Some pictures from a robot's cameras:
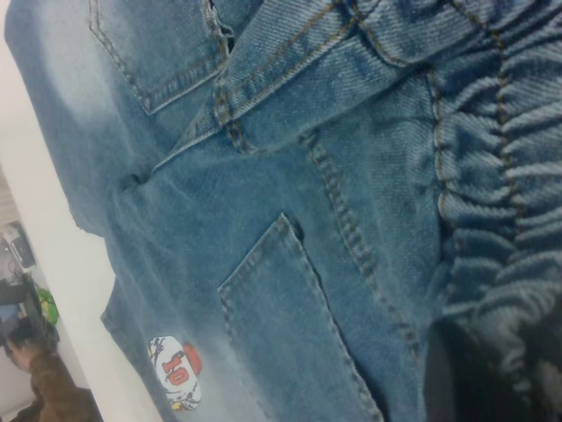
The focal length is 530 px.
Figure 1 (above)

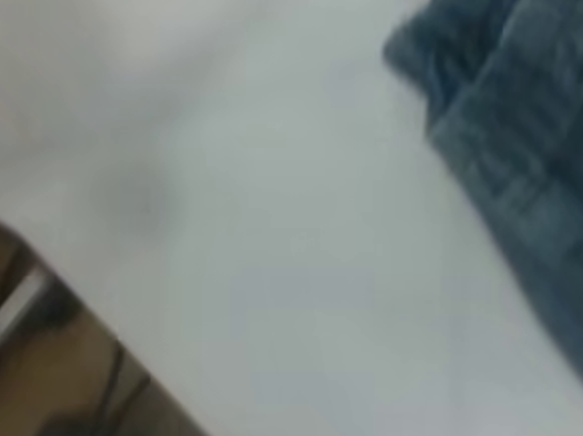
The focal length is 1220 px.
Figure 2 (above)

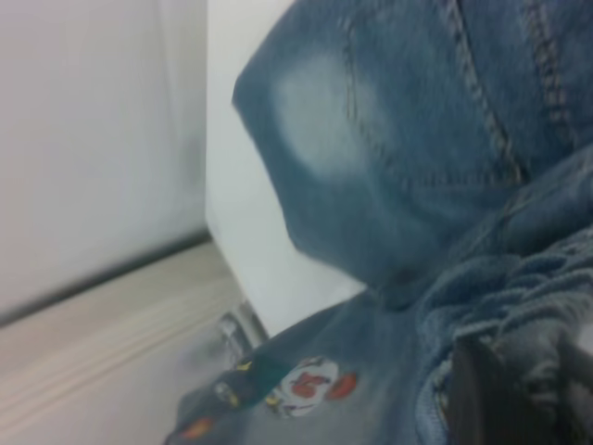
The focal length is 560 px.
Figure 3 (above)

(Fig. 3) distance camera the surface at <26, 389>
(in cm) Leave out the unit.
96
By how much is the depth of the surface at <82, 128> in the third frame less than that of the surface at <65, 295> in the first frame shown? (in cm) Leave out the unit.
13
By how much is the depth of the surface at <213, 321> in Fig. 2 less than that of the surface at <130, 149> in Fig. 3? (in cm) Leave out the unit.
24
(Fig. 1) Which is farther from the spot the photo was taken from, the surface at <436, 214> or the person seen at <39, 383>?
person seen at <39, 383>
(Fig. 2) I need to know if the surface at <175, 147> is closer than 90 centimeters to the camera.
Yes.
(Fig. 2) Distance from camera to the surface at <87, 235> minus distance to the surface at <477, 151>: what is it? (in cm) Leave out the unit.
8
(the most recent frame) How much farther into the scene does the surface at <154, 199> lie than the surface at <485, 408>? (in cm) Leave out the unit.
83
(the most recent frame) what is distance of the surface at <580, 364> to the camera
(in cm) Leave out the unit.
11
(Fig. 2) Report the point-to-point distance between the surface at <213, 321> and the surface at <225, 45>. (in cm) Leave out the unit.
12
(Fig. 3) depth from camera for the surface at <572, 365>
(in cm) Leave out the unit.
11
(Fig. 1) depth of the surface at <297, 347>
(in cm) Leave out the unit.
27
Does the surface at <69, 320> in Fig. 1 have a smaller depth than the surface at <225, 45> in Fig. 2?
No.
